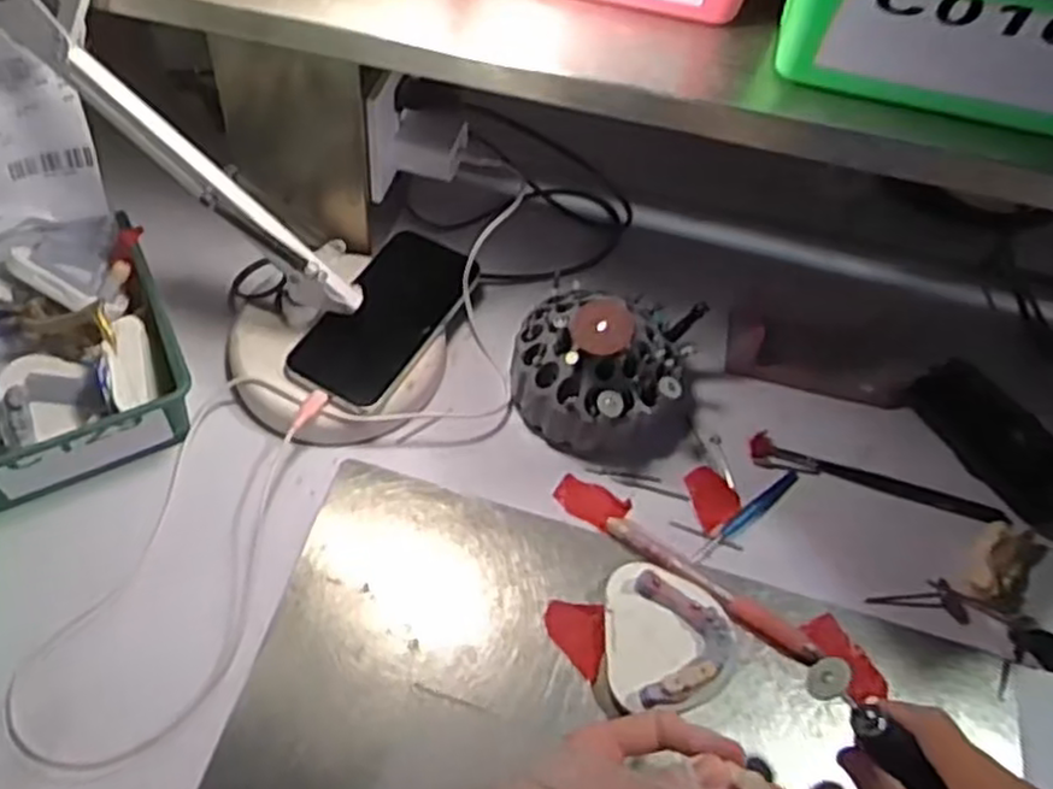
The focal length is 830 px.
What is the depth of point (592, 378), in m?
0.489
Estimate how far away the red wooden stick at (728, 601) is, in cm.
49.7
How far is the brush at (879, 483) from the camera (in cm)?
55.4
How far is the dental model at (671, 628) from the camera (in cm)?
46.6
